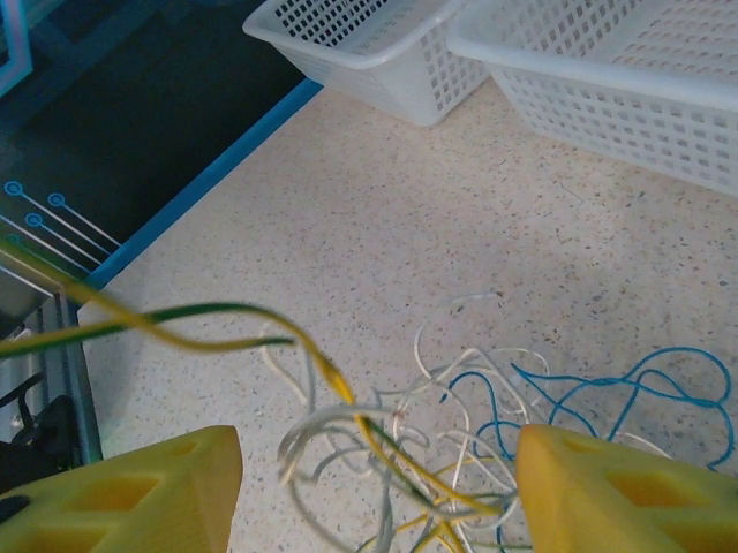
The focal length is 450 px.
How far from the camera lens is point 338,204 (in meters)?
0.438

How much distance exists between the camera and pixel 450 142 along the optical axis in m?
0.415

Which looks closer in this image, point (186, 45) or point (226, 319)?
point (226, 319)

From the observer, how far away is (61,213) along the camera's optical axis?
22.29 inches

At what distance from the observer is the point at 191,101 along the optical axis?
1.923 feet

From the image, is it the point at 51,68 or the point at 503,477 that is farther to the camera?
the point at 51,68

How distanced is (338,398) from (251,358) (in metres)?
0.096

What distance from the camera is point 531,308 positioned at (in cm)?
28.7

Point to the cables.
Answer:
(461,403)

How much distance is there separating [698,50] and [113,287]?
625 millimetres

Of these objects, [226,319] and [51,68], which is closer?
[226,319]

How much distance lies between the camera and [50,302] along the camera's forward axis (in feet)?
1.958

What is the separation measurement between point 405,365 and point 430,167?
0.631 ft

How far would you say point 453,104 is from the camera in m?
0.424

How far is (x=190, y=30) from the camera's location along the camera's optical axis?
1.798 ft

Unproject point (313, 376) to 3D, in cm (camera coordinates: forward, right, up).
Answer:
(32.6, -4.2, -6.9)

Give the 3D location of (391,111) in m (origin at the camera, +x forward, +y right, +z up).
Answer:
(0.460, 0.021, 0.174)

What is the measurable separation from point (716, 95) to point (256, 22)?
539mm
